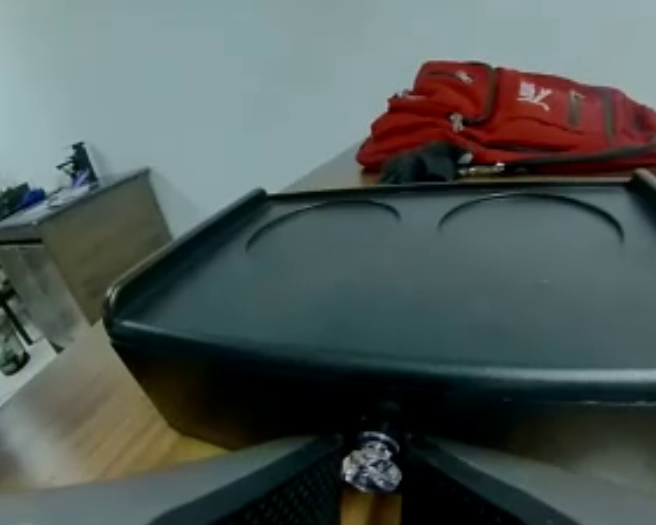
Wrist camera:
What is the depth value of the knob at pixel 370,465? About 94 mm
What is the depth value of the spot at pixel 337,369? About 108 mm
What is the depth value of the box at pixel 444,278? About 122 mm
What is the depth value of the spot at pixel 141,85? About 1089 mm
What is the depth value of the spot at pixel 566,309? About 93 mm
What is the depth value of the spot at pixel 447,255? About 136 mm
